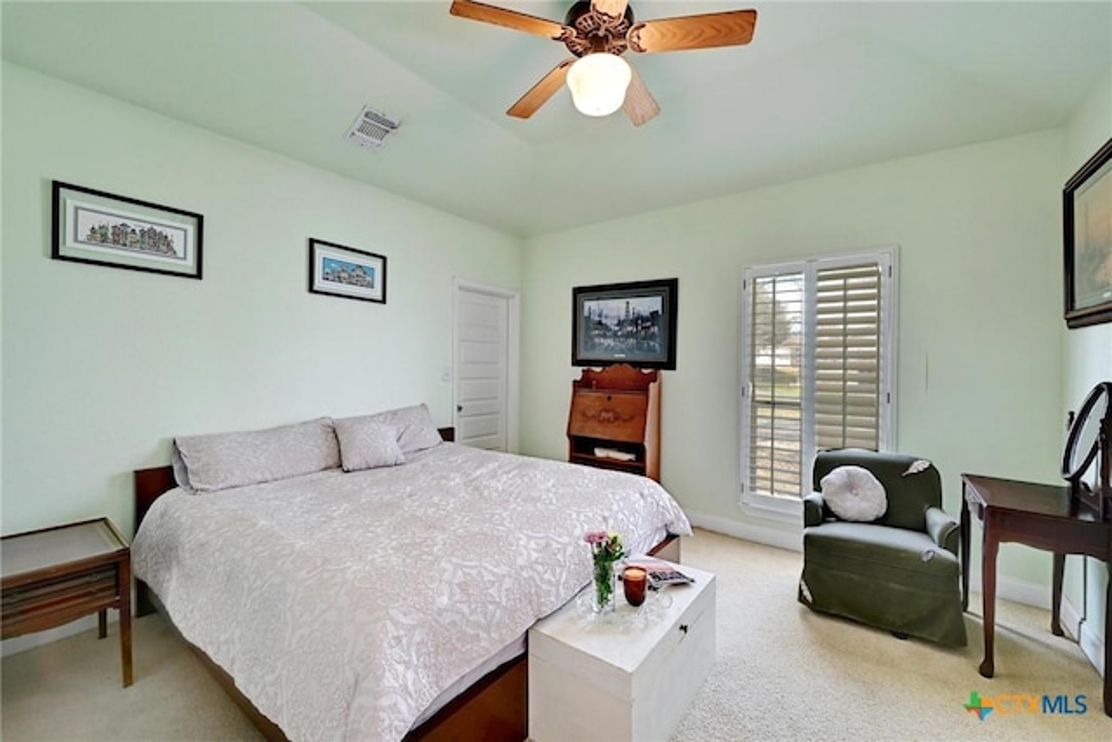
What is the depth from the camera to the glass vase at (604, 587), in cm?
166.8
